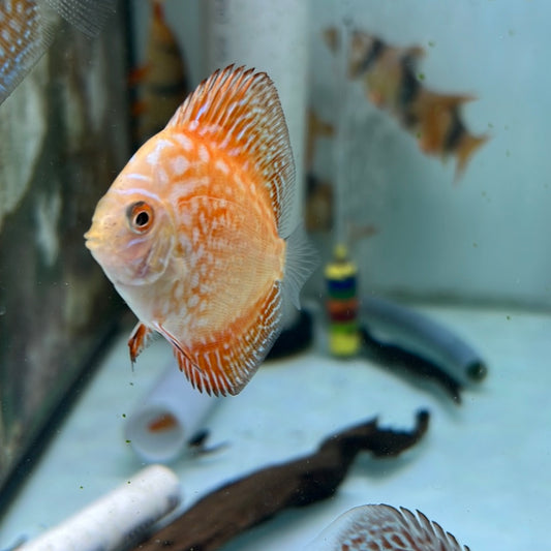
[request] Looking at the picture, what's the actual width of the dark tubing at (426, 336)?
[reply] About 25 mm across.
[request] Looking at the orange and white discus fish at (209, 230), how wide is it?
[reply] Best guess: 89 mm.
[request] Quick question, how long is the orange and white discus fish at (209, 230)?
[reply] Roughly 134 mm at its longest.
